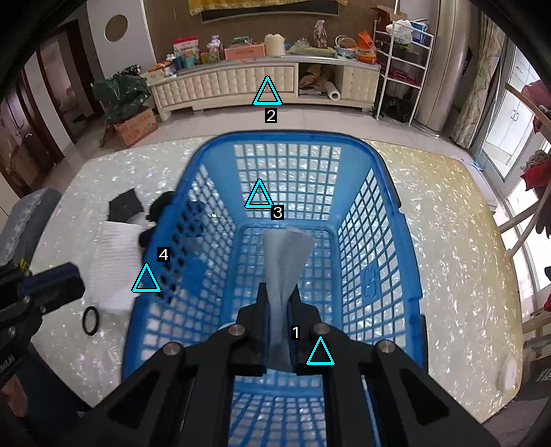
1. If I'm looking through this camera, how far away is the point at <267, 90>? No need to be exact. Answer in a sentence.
The depth of the point at <267, 90> is 123 cm.
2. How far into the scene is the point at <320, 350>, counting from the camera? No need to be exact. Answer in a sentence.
Judging by eye, the point at <320, 350> is 7 cm from the camera.
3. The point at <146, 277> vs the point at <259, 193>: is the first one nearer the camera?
Yes
